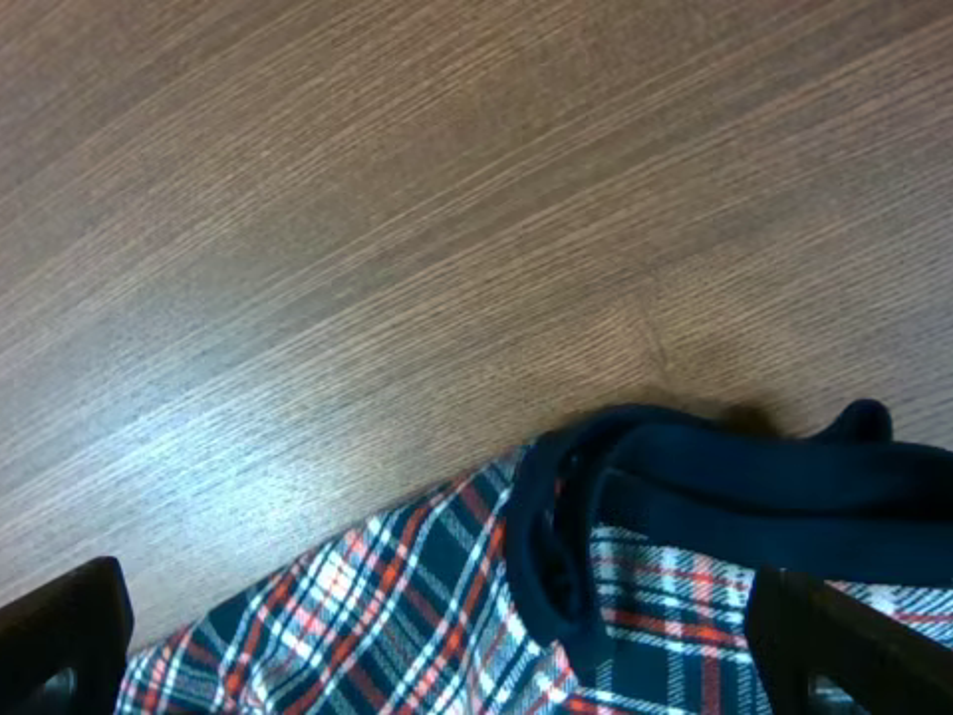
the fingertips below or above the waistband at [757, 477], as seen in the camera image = below
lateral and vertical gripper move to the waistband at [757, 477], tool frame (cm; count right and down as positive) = 9.4, 4.7
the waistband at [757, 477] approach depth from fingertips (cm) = 9.5
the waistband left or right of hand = right
